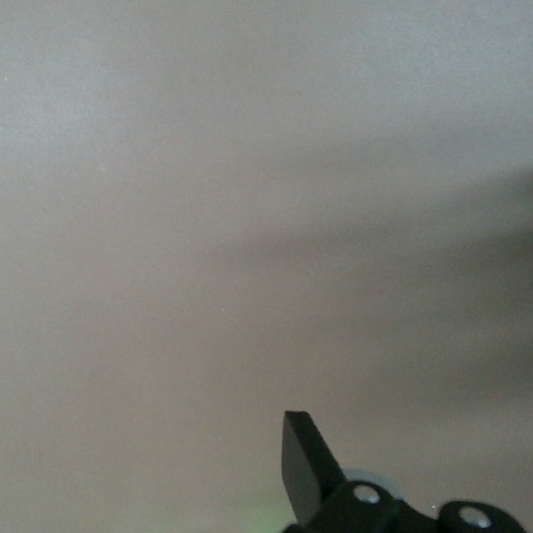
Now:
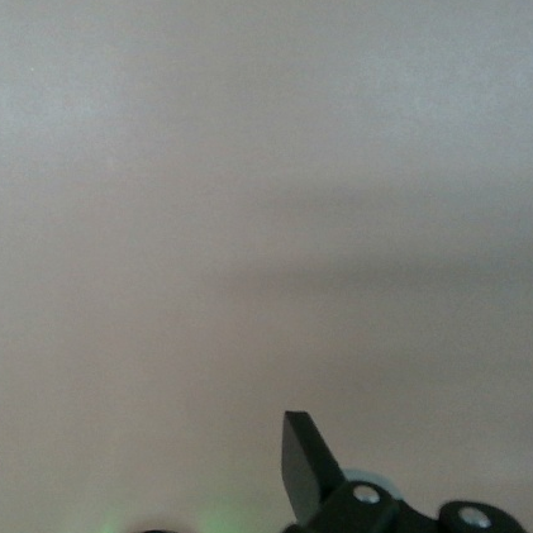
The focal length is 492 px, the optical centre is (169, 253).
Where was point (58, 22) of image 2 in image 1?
[25, 22]
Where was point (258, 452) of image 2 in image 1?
hidden
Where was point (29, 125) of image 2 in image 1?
[10, 140]
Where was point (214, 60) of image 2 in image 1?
[201, 41]
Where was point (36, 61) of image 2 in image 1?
[7, 69]
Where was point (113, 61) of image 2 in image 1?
[90, 57]
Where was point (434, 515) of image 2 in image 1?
on the gripper
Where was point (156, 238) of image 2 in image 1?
[162, 244]
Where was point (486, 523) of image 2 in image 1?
on the gripper
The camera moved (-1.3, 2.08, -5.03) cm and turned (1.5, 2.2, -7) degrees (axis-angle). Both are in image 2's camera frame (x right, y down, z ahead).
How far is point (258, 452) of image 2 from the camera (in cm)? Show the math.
Same point in image 1: hidden, so can't triangulate
Depth ≈ 65.8 cm
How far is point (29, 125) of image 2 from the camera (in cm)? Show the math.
Same point in image 1: (10, 140)
Lens distortion: small
Without the rotation = (10, 140) rotated by (-1.5, -2.2, 7) degrees = (4, 132)
Disparity in x = 4 - 29 = -25 px
Pixels from centre = 4 - 169 = -165 px
Depth = (focal length · move right - pixels from centre · move ahead) / disparity = (492 · (-1.3) - (-165) · (-5.03)) / (-25) = (-639.6 - 829.95) / (-25) = -1469.55 / (-25) = 58.8 cm
